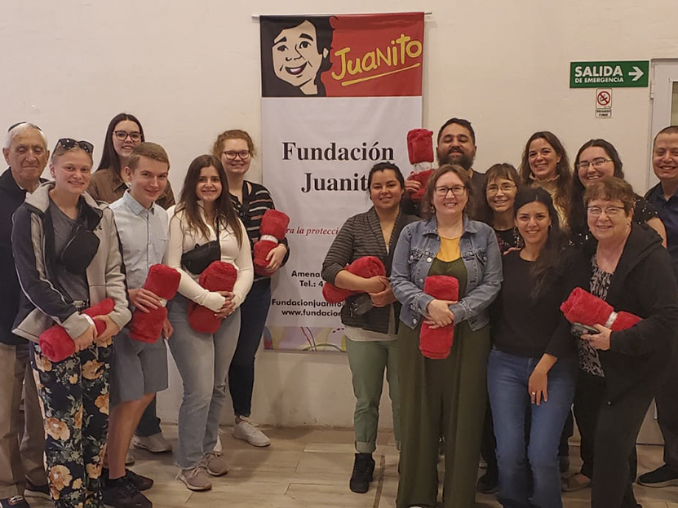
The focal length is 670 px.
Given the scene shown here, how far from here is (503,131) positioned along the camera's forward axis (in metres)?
3.54

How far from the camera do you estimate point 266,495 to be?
9.93 feet

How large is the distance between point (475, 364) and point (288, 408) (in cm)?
155

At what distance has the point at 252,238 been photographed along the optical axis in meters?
3.34

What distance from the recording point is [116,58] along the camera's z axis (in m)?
3.74

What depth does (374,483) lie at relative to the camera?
3124 millimetres

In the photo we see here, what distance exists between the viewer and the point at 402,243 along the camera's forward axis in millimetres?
2725

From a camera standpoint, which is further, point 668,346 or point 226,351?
point 226,351

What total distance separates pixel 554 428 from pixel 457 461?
406 millimetres

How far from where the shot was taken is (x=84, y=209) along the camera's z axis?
253cm

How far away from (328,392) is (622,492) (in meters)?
1.73

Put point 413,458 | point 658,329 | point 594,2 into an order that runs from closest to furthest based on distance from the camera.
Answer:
point 658,329, point 413,458, point 594,2

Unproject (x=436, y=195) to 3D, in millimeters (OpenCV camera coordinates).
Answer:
(383, -230, 2630)

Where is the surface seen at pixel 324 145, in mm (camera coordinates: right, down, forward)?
(-79, -588, 3649)

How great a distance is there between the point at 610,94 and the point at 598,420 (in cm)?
178

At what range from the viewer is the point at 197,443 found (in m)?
3.04

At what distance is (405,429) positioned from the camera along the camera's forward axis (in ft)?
9.01

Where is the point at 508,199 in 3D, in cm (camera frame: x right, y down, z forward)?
(68, -22, 269)

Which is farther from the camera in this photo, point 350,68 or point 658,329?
point 350,68

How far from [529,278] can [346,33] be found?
1771 mm

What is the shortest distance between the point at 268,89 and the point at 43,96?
1294 mm

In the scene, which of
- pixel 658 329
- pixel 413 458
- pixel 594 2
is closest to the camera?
pixel 658 329

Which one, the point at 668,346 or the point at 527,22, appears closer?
the point at 668,346
